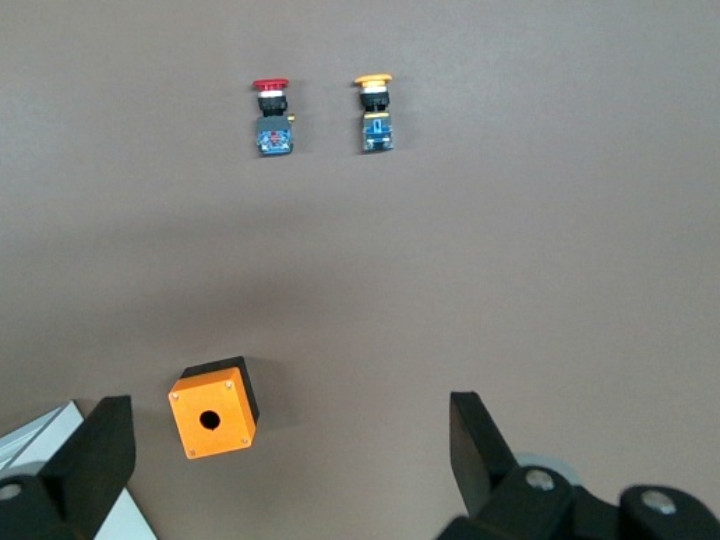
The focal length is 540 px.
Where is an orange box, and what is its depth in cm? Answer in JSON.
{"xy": [210, 399], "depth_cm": 56.6}
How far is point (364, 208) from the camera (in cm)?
59.6
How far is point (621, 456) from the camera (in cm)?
62.4
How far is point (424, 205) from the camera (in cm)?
59.3
